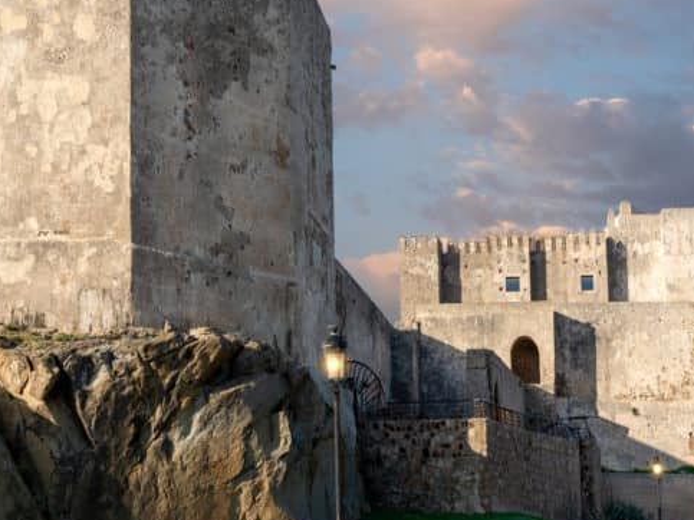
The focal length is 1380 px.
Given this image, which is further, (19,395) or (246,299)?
(246,299)

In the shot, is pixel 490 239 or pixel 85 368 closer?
pixel 85 368

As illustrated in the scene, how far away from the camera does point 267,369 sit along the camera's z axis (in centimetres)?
2652

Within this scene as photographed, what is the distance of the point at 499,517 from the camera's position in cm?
2922

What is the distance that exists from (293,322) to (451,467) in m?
4.80

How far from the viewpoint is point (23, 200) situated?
27.6 metres

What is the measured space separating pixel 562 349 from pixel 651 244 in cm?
1281

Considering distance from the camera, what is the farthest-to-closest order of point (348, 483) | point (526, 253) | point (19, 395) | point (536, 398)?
point (526, 253) → point (536, 398) → point (348, 483) → point (19, 395)

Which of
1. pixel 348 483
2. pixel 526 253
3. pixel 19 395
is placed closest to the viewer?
pixel 19 395

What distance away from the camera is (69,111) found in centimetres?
2773

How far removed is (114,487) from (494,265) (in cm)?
4407

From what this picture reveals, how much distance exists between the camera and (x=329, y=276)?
34535 millimetres

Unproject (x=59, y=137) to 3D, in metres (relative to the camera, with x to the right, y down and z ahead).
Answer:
(-5.70, -2.45, 27.65)

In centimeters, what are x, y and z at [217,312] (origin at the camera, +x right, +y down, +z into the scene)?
(-265, 107, 2855)

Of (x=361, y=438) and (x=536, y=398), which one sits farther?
(x=536, y=398)

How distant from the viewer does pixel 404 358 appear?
154 feet

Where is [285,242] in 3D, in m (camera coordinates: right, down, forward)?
(-1.34, -0.40, 30.11)

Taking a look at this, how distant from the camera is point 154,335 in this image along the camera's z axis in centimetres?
2594

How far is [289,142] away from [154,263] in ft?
15.3

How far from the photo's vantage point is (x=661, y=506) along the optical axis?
162 ft

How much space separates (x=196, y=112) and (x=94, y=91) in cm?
216

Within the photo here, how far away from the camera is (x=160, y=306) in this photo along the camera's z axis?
2761 centimetres

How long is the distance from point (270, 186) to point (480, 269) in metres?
38.0
